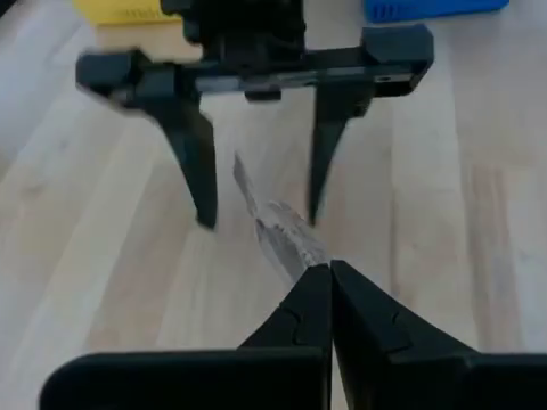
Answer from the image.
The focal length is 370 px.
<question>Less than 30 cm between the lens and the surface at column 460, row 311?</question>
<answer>Yes</answer>
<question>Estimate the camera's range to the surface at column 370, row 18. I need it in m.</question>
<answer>0.337</answer>
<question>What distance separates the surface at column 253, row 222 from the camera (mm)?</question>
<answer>256</answer>
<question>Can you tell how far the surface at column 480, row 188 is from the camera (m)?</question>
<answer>0.235</answer>
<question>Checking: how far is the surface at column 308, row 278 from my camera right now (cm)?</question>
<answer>9.2</answer>
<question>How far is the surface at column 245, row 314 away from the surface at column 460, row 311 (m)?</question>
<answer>0.124</answer>
